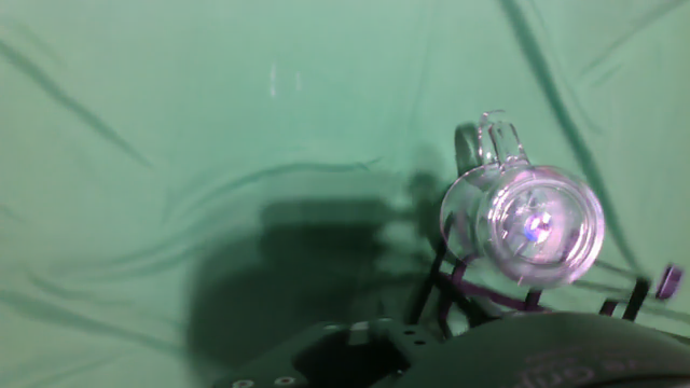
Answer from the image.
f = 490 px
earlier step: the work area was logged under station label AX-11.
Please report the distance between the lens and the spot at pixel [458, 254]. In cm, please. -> It's roughly 42.7 centimetres from the lens.
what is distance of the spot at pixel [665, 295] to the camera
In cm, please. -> It's 47.1 centimetres away.
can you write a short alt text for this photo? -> a robot gripper reaches toward a see-through mug on a wrinkled green cloth.
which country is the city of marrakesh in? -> marrakesh is in morocco.
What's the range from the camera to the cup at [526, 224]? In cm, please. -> Roughly 29.1 centimetres from the viewpoint.
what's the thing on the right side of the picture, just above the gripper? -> a clear mug with a handle
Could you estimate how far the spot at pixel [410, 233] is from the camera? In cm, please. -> 42.2 centimetres, roughly.
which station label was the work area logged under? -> AX-11
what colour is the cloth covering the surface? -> green
